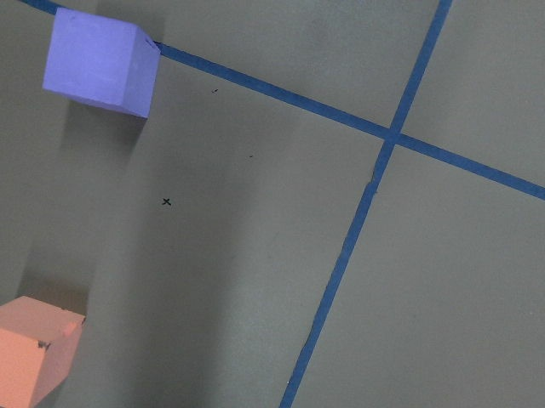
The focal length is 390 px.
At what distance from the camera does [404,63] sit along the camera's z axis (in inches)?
13.49

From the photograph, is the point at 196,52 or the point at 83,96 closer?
the point at 83,96

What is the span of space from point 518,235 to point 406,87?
166 millimetres

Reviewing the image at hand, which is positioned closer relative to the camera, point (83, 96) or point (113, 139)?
point (83, 96)

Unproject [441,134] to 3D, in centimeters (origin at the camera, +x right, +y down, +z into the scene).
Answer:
(14.8, -6.0, 34.7)

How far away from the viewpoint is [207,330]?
0.358 metres

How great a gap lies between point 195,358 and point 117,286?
96 mm

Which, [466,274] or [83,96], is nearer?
[83,96]

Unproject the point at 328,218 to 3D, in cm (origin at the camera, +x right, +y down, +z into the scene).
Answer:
(4.9, 1.4, 35.1)

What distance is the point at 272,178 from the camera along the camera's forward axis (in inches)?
13.75

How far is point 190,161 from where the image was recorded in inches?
13.73

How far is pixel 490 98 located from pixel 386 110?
9.2cm

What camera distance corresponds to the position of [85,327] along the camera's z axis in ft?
1.176

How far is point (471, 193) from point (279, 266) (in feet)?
0.599

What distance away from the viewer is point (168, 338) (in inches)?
14.12

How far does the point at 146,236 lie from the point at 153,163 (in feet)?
0.216

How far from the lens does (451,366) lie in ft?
1.181

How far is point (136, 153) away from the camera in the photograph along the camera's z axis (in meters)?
0.348

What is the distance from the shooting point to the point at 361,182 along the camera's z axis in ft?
1.146

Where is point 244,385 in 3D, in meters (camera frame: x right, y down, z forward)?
(-0.026, 0.168, 0.361)

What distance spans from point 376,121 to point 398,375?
23.2cm
